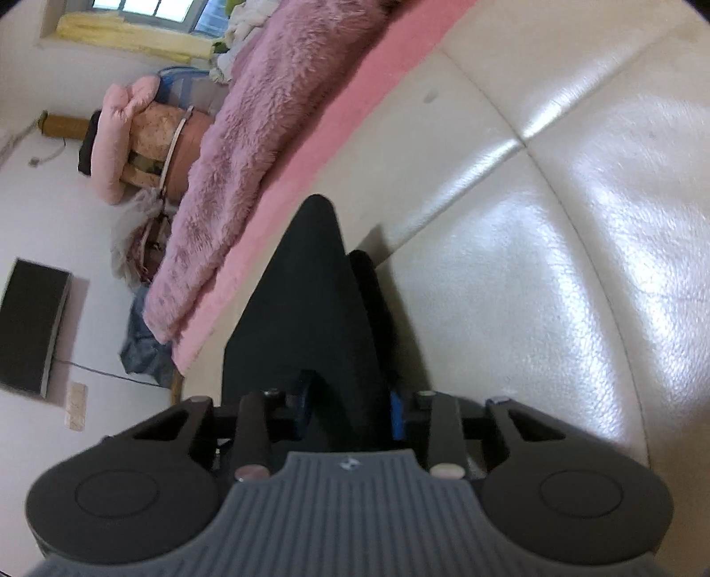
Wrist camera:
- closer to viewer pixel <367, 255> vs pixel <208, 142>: Pixel <367, 255>.
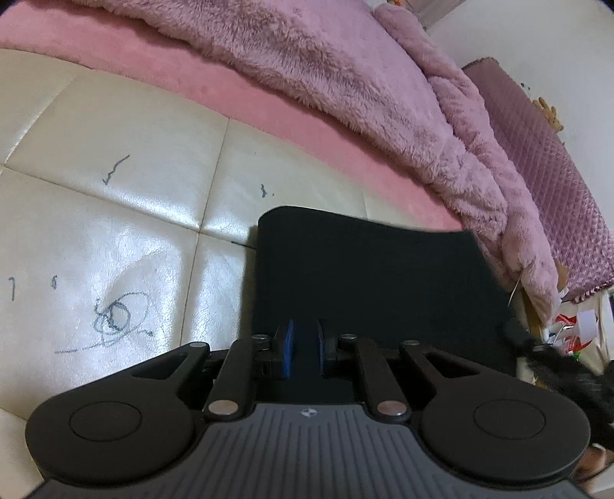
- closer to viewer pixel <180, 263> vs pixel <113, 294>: Pixel <113, 294>.
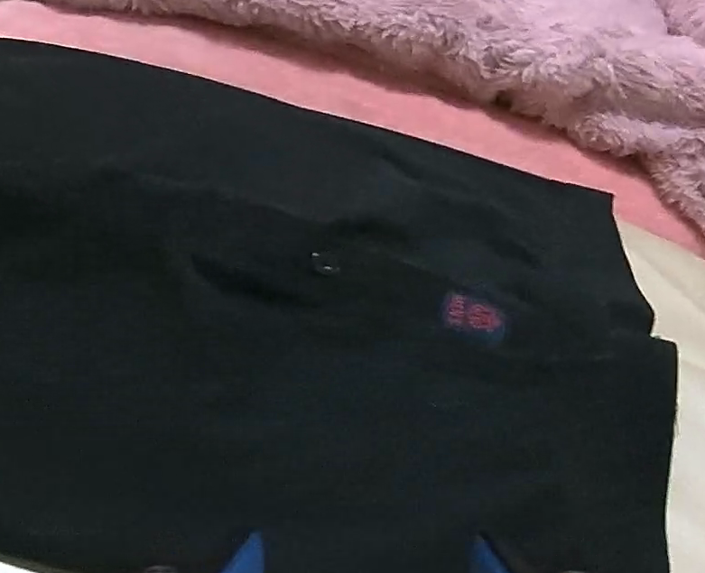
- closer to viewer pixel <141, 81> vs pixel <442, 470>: Pixel <442, 470>.
